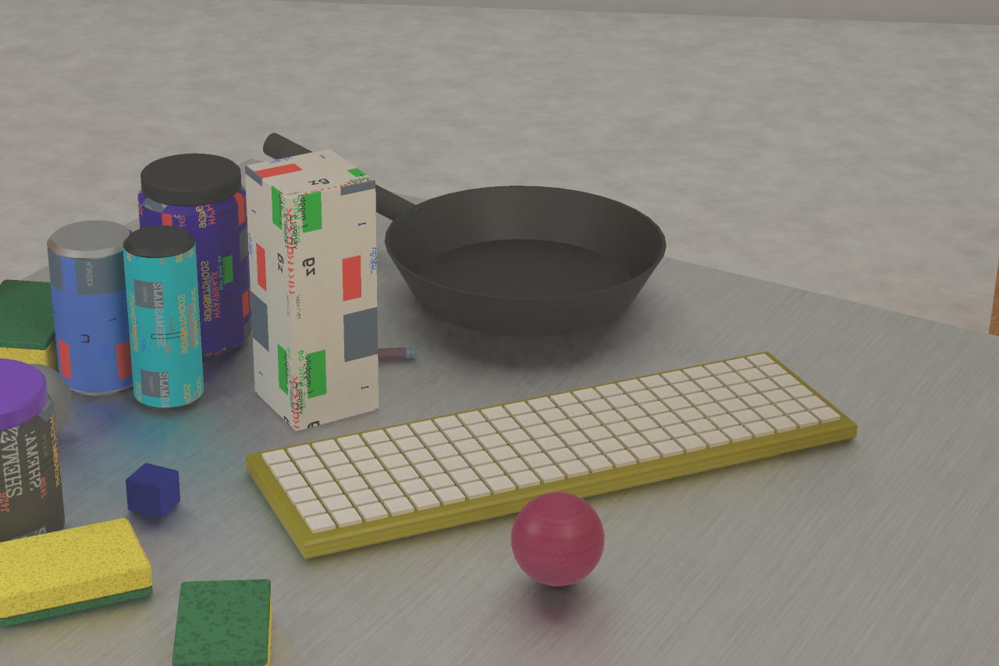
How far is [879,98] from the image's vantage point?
13.312ft

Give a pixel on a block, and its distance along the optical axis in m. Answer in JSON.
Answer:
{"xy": [153, 490], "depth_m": 1.390}

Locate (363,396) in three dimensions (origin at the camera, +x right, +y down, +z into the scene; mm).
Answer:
(-103, 48, 1532)

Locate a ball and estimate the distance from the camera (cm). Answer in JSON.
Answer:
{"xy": [557, 539], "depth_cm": 129.6}

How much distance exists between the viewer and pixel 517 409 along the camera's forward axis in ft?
4.966

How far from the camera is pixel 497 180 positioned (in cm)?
364.0

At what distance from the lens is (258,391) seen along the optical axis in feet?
5.117

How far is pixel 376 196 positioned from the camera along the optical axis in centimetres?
179.9

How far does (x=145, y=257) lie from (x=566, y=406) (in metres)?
0.330

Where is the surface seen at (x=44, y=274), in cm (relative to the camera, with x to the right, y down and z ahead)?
(-39.4, -5.1, 175.6)

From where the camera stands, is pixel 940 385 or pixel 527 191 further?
pixel 527 191

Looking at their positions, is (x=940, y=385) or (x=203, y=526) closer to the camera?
(x=203, y=526)

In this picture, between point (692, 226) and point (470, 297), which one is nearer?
point (470, 297)

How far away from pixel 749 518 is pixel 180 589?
40.0 cm

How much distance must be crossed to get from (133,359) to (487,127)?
2400 millimetres

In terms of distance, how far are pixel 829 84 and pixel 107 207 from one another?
1.516 meters

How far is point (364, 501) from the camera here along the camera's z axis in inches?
54.82

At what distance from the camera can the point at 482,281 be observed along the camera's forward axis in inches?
68.69

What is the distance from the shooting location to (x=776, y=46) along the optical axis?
4.344m
